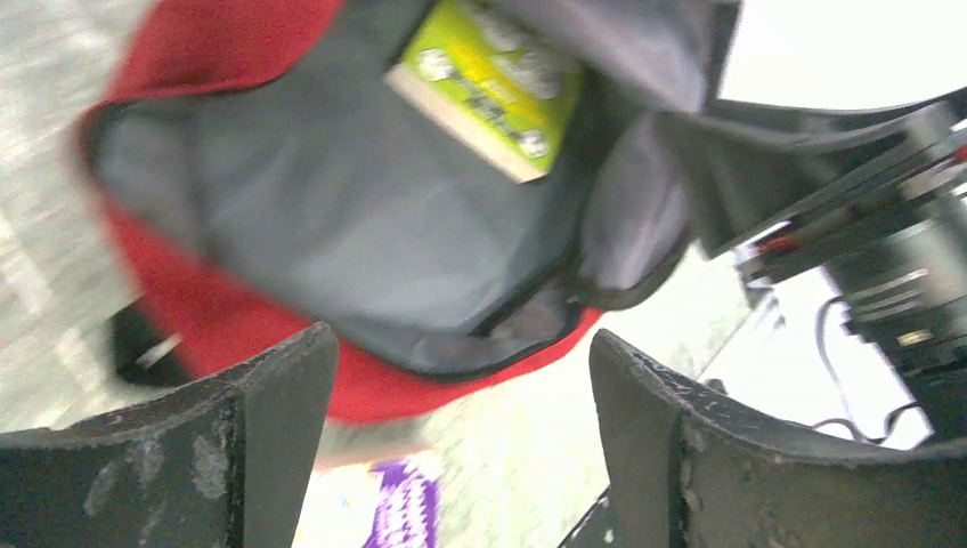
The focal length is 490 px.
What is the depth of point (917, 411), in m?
0.201
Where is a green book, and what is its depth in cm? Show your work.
Location: (488, 86)
Edge pixels: (416, 31), (563, 134)
Span in pixels = √((563 - 416)² + (134 - 31)²) = 179 px
Physical span ≈ 14.1 cm
Distance from the camera = focal length · physical span / span in pixels = 490 · 14.1 / 179 = 38.6 cm
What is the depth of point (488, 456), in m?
0.375
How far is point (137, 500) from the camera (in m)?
0.063
